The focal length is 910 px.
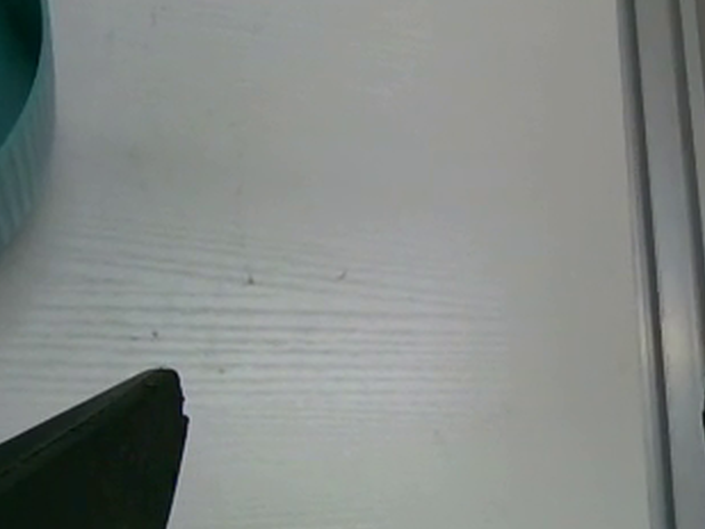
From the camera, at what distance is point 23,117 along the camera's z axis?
262mm

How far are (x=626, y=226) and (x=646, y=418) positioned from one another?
3.57 inches

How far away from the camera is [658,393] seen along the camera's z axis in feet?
1.32

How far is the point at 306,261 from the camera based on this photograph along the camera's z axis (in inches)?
14.70

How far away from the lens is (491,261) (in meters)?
0.40

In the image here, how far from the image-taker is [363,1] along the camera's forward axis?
413 millimetres

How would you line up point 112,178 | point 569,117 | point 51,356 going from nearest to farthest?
point 51,356, point 112,178, point 569,117

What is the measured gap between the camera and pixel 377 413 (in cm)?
36.3

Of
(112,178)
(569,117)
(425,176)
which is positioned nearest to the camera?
(112,178)

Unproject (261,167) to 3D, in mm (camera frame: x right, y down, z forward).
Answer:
(-36, -40, 379)

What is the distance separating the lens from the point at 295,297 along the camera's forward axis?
0.37 metres

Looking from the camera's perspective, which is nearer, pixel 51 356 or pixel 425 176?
pixel 51 356

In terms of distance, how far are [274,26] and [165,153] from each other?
0.08 meters

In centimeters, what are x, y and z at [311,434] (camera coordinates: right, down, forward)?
(-1.5, 6.6, 35.5)

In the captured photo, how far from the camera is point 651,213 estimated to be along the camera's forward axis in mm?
434

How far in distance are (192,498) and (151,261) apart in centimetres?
9.0

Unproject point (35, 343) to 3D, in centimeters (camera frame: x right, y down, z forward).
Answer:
(-11.2, 2.8, 33.9)

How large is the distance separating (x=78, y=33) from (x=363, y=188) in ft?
0.42

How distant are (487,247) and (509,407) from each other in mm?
71

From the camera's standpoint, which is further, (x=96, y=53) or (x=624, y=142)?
(x=624, y=142)

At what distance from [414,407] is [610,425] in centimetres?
9.1

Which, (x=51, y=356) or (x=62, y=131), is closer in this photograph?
(x=51, y=356)

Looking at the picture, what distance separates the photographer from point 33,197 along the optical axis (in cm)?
31.7
